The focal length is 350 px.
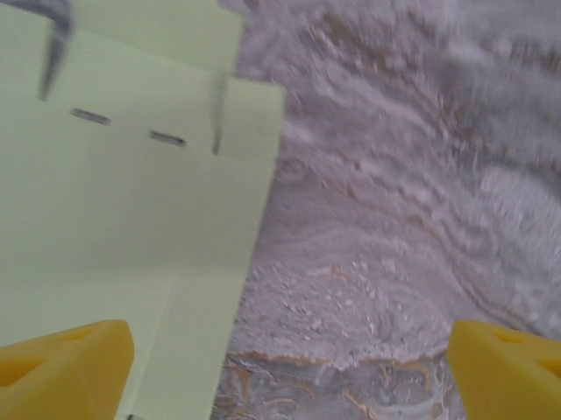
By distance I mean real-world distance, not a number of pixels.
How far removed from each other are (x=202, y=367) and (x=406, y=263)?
0.132 m

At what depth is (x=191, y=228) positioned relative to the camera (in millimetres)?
195

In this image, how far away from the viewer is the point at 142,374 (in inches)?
6.87

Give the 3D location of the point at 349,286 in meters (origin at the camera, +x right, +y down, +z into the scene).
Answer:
(0.038, 0.045, 0.203)

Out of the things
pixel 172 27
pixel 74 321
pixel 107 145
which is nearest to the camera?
pixel 74 321

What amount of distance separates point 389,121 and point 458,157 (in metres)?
0.054

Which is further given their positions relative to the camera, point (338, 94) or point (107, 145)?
point (338, 94)

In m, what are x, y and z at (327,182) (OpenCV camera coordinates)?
(0.027, -0.018, 0.215)

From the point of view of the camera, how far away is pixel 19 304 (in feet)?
0.565

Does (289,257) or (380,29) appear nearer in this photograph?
(289,257)

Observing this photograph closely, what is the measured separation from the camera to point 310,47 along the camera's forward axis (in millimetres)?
235

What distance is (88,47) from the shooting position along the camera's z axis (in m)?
0.208

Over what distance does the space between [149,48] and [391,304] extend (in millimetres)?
218

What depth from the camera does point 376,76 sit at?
0.239 metres

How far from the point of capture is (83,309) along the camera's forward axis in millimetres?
177

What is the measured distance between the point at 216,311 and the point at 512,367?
0.148 m

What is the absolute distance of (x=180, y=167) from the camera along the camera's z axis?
0.661 ft
